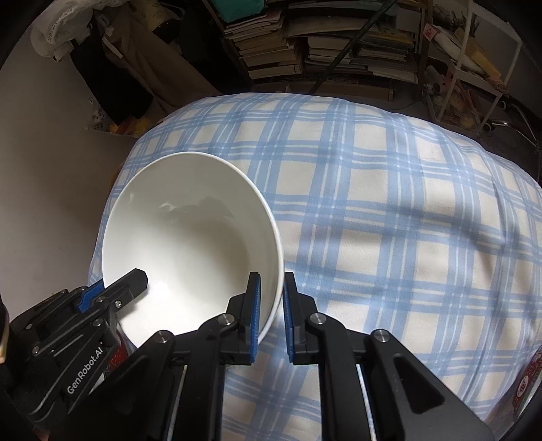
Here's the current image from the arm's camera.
1. If I'm looking through this camera, how far away is the spot at [123, 223]? Measure in m. Return JSON.
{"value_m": 0.134}
2. Estimate depth: the spot at [204, 104]. Measure in m. Return JSON.
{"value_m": 0.263}
3. Find the depth of the spot at [327, 323]. Measure in m. Return JSON.
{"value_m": 0.073}
4. need distance the spot at [314, 249] to the spot at [204, 104]
Measure in m. Return JSON.
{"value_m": 0.264}
5. Next, the distance between the spot at [123, 223] and the spot at [327, 323]. Measure in m. Return JSON.
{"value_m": 0.155}
6. Tell me the distance between the camera and the spot at [314, 249]. Measure in m. Return JSON.
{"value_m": 0.143}
7. Compare the depth of the spot at [274, 144] and the spot at [445, 221]. Which is farther? Return JSON.
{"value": "spot at [274, 144]"}
8. distance from camera to the spot at [428, 242]? Measure in m. Return JSON.
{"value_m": 0.118}
